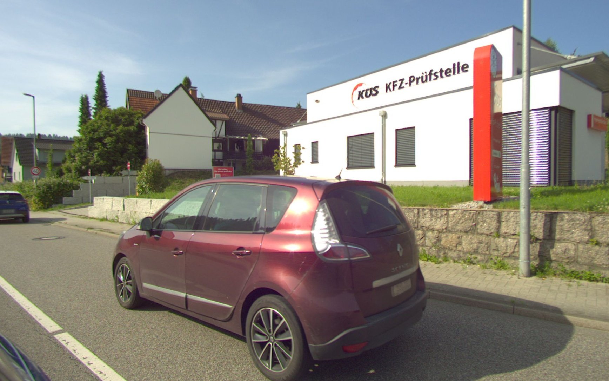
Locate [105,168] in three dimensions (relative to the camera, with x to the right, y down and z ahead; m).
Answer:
(-16.66, -1.79, 28.94)

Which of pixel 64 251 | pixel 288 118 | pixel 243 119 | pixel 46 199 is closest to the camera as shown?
pixel 64 251

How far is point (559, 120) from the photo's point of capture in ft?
32.6

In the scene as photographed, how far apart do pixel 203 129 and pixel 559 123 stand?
28.6 m

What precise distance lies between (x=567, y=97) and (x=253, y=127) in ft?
111

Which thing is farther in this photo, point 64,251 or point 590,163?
point 590,163

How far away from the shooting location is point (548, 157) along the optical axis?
32.6ft

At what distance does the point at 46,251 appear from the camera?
922 centimetres

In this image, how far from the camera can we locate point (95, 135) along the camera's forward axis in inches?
1148

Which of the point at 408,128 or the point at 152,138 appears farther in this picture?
the point at 152,138

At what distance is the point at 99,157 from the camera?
28.4 meters

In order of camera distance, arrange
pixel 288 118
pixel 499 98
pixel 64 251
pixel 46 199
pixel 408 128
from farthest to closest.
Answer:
pixel 288 118 → pixel 46 199 → pixel 408 128 → pixel 499 98 → pixel 64 251

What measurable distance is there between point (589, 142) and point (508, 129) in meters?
2.90

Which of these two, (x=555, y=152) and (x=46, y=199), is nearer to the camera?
(x=555, y=152)

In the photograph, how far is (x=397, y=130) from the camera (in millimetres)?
13904

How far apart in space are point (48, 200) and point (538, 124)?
95.7 feet

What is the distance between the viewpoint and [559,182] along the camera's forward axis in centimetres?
998

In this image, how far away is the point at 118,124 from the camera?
30.8m

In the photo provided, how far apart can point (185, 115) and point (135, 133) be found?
4554 mm

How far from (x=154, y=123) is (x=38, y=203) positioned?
34.1 feet

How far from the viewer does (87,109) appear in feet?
160

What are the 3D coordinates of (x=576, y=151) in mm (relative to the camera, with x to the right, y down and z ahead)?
(8088, -1132, 10543)

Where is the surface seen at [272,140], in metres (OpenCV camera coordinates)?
(-3.67, -5.53, 40.03)
